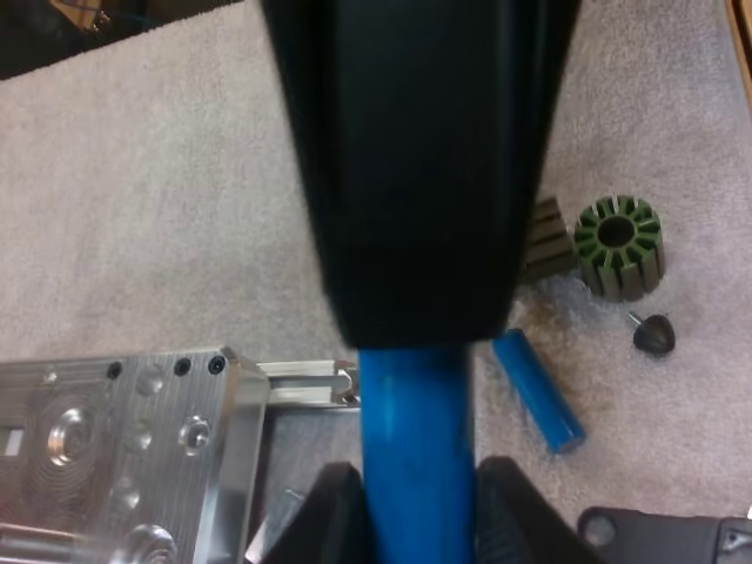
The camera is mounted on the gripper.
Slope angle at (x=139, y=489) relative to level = 2°
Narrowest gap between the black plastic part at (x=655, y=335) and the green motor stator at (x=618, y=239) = 15 millimetres
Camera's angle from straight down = 34°
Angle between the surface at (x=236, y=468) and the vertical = 4°
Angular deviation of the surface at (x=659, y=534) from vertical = 84°
